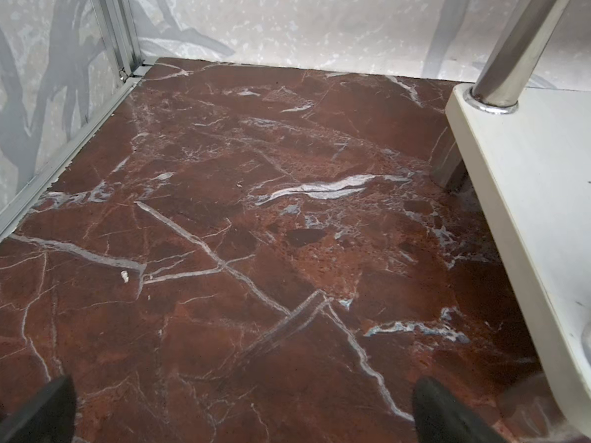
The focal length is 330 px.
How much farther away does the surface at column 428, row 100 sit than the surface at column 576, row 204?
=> by 0.183 m
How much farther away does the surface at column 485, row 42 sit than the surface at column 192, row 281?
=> by 0.192 m
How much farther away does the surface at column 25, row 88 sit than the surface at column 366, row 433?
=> by 0.125 m
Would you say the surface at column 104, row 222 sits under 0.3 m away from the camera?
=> yes
